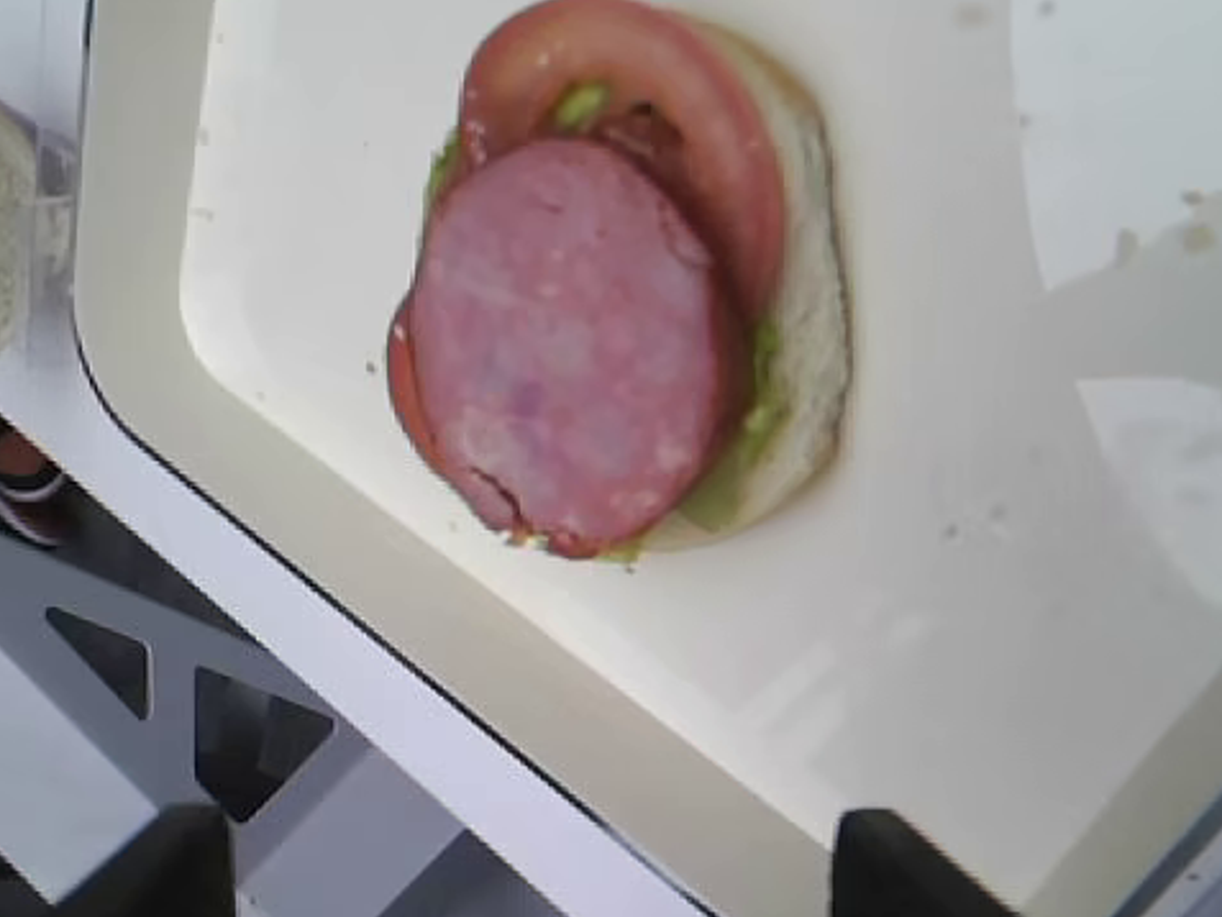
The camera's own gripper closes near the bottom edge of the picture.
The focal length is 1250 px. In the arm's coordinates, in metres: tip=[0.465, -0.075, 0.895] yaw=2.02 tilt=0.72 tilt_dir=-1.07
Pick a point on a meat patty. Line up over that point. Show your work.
Meat patty: at (572, 334)
Where the gripper would land: (1005, 553)
Gap right in the image ~ -0.056 m
Gap up in the image ~ 0.033 m
Image right, in the arm's axes = (cos(yaw), sin(yaw)) = (cos(2.02), sin(2.02)) = (-0.434, 0.901)
Image up, in the arm's axes = (-sin(yaw), cos(yaw)) = (-0.901, -0.434)
Move = gap right * image right + gap up * image up = -0.056 * (-0.434, 0.901) + 0.033 * (-0.901, -0.434) = (-0.005, -0.065) m
Target = tip + move = (0.465, -0.075) + (-0.005, -0.065) = (0.460, -0.140) m
Distance to move = sqrt((-0.005)**2 + (-0.065)**2) = 0.065 m
Already lined up (within 0.02 m)? 0.065 >= 0.02, so no
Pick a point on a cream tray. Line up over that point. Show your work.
Cream tray: at (938, 600)
Where the gripper would land: (1005, 553)
Gap right in the image ~ -0.009 m
Gap up in the image ~ -0.011 m
Image right, in the arm's axes = (cos(yaw), sin(yaw)) = (cos(2.02), sin(2.02)) = (-0.434, 0.901)
Image up, in the arm's axes = (-sin(yaw), cos(yaw)) = (-0.901, -0.434)
Move = gap right * image right + gap up * image up = -0.009 * (-0.434, 0.901) + (-0.011) * (-0.901, -0.434) = (0.014, -0.003) m
Target = tip + move = (0.465, -0.075) + (0.014, -0.003) = (0.479, -0.078) m
Distance to move = sqrt(0.014**2 + (-0.003)**2) = 0.014 m
Already lined up (within 0.02 m)? 0.014 < 0.02, so yes
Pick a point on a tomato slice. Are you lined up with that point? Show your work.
Tomato slice: at (603, 60)
Where the gripper would land: (1005, 553)
Gap right in the image ~ -0.061 m
Gap up in the image ~ 0.071 m
Image right, in the arm's axes = (cos(yaw), sin(yaw)) = (cos(2.02), sin(2.02)) = (-0.434, 0.901)
Image up, in the arm's axes = (-sin(yaw), cos(yaw)) = (-0.901, -0.434)
Move = gap right * image right + gap up * image up = -0.061 * (-0.434, 0.901) + 0.071 * (-0.901, -0.434) = (-0.037, -0.086) m
Target = tip + move = (0.465, -0.075) + (-0.037, -0.086) = (0.428, -0.161) m
Distance to move = sqrt((-0.037)**2 + (-0.086)**2) = 0.094 m
Lined up (within 0.02 m)? 0.094 >= 0.02, so no
